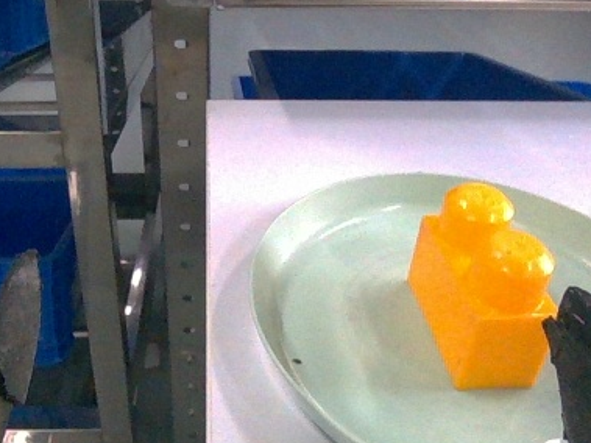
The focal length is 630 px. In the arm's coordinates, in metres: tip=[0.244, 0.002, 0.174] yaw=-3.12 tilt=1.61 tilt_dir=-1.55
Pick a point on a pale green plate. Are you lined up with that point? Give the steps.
Pale green plate: at (322, 337)
Where the gripper would land if it went straight down: below the image
Gap right in the image ≈ 0.028 m
Gap up in the image ≈ 0.117 m
Image right, in the arm's axes = (cos(yaw), sin(yaw)) = (cos(-3.12), sin(-3.12)) = (-1.000, -0.022)
Image up, in the arm's axes = (-sin(yaw), cos(yaw)) = (0.022, -1.000)
Move = gap right · image right + gap up · image up = 0.028 · (-1.000, -0.022) + 0.117 · (0.022, -1.000) = (-0.025, -0.118) m
Goal = tip + move = (0.244, 0.002) + (-0.025, -0.118) = (0.219, -0.116) m
Distance to move = √((-0.025)² + (-0.118)²) = 0.121 m
Lined up (within 0.02 m)? 0.121 ≥ 0.02, so no
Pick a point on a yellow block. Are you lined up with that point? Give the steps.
Yellow block: at (482, 287)
Where the gripper would land if it went straight down: below the image
Gap right in the image ≈ 0.079 m
Gap up in the image ≈ 0.096 m
Image right, in the arm's axes = (cos(yaw), sin(yaw)) = (cos(-3.12), sin(-3.12)) = (-1.000, -0.022)
Image up, in the arm's axes = (-sin(yaw), cos(yaw)) = (0.022, -1.000)
Move = gap right · image right + gap up · image up = 0.079 · (-1.000, -0.022) + 0.096 · (0.022, -1.000) = (-0.077, -0.098) m
Goal = tip + move = (0.244, 0.002) + (-0.077, -0.098) = (0.167, -0.096) m
Distance to move = √((-0.077)² + (-0.098)²) = 0.125 m
Lined up (within 0.02 m)? 0.125 ≥ 0.02, so no
